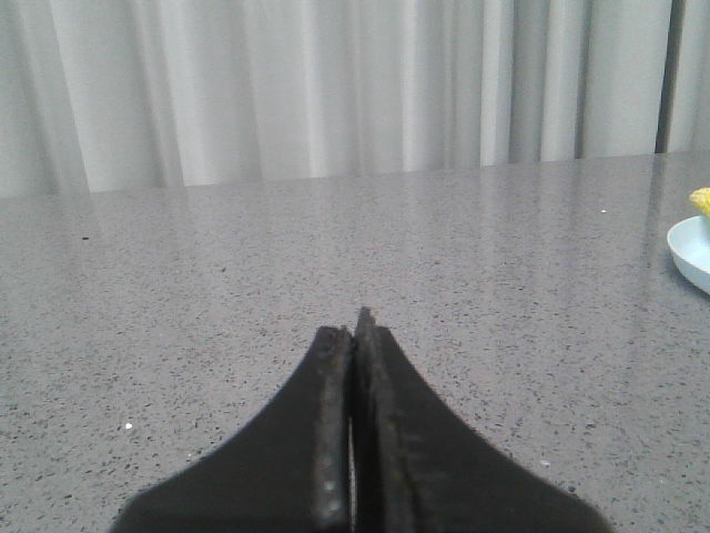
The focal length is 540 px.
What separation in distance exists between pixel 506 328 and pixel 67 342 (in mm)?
279

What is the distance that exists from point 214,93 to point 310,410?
0.697 metres

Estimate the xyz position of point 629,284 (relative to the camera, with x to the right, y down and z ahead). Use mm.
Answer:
(189, 30, 378)

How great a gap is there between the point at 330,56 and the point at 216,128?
17.9cm

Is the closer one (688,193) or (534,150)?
(688,193)

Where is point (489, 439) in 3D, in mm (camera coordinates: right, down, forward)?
(59, 87, 242)

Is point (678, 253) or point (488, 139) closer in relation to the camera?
point (678, 253)

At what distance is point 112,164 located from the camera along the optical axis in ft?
2.440

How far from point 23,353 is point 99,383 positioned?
0.252 ft

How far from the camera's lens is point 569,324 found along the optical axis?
13.05 inches

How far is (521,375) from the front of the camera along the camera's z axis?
0.937ft

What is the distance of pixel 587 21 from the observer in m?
0.734

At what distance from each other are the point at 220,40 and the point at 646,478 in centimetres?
66.5

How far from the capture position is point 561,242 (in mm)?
461

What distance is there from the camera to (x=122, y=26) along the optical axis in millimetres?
696

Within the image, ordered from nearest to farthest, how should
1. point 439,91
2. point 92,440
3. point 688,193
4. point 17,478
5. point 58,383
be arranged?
1. point 17,478
2. point 92,440
3. point 58,383
4. point 688,193
5. point 439,91

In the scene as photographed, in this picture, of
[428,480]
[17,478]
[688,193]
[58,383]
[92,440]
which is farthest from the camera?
[688,193]

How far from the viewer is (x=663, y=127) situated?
2.536 feet

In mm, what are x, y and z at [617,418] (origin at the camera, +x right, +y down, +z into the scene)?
(119, 80, 250)

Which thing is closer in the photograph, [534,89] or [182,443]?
[182,443]

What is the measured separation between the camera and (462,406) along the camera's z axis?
0.264 m

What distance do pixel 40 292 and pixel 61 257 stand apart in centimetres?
8.6

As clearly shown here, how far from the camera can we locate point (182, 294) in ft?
1.351
